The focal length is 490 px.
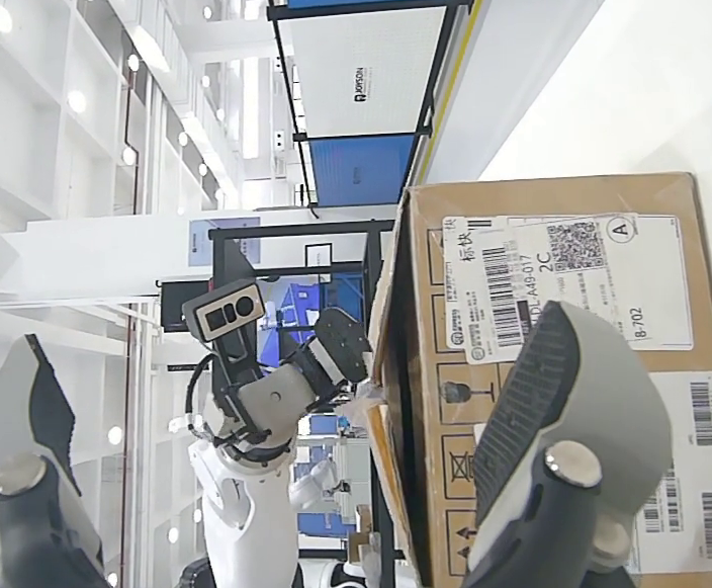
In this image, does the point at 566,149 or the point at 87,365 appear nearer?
the point at 566,149

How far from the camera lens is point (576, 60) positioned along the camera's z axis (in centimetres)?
41.3

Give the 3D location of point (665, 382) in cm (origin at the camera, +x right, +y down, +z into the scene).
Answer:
(16.1, 4.7, 26.8)

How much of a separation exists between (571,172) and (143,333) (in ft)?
16.369

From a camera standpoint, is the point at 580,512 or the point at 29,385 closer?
the point at 580,512

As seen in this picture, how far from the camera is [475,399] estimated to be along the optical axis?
263 millimetres

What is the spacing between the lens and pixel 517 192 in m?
0.282

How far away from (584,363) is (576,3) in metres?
1.977

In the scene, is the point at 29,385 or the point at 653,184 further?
the point at 653,184

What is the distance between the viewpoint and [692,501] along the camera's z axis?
260 mm

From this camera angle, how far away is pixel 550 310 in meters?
0.097

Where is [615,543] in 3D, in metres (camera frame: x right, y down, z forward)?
(0.039, 0.038, 0.077)

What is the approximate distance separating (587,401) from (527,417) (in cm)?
1.0

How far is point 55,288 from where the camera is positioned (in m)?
3.313

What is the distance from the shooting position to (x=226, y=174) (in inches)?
231.30

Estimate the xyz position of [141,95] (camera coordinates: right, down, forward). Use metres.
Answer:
(-2.408, -2.186, 5.219)

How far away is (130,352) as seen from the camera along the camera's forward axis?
481.1 cm

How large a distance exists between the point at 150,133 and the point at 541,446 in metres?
5.850

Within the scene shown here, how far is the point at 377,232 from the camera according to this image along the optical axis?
102.8cm

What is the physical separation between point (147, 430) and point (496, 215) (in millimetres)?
5131

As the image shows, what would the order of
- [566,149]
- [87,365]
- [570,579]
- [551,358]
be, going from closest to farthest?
[570,579]
[551,358]
[566,149]
[87,365]

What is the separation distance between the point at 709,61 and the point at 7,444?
342 millimetres

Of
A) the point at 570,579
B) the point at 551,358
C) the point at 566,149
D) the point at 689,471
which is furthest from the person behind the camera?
the point at 566,149
